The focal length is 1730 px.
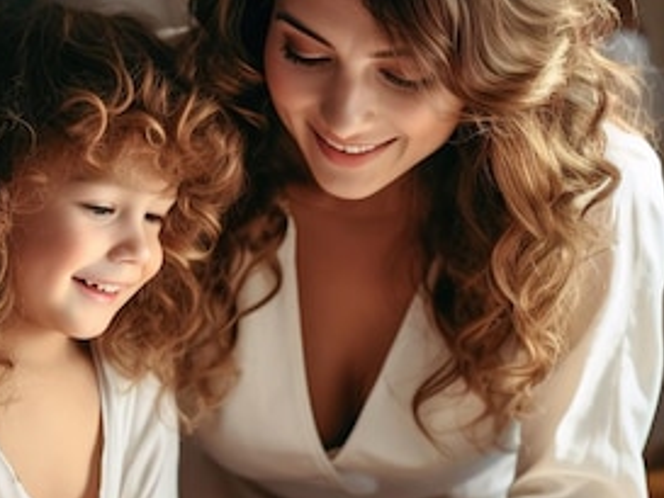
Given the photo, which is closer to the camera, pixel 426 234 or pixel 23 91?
pixel 23 91

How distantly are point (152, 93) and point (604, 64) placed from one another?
1.45ft

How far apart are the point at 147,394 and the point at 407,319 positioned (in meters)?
0.27

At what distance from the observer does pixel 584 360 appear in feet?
5.15

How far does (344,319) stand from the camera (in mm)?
1689

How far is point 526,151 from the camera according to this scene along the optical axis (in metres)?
1.52

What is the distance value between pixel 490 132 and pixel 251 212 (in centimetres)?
25

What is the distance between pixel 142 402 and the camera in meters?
1.52

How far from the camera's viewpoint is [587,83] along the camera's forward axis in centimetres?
160

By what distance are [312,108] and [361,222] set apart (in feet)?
0.93

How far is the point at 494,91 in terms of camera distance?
1.44 meters

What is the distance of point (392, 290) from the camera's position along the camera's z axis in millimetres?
1677

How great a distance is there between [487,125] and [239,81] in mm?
218

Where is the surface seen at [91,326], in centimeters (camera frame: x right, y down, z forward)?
(-19, 6, 139)

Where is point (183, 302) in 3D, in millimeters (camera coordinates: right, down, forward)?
(-133, 48, 1549)

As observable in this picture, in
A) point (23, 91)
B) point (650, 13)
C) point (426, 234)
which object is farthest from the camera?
point (650, 13)

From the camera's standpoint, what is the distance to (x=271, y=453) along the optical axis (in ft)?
5.47

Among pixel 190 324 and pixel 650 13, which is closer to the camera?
pixel 190 324

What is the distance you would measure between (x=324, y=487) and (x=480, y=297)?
26 cm

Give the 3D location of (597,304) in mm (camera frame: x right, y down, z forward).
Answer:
(238, 51, 1585)

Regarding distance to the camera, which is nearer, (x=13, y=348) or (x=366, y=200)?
(x=13, y=348)

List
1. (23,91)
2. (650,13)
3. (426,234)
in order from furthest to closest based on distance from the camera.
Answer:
(650,13) → (426,234) → (23,91)

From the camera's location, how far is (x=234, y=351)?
64.3 inches
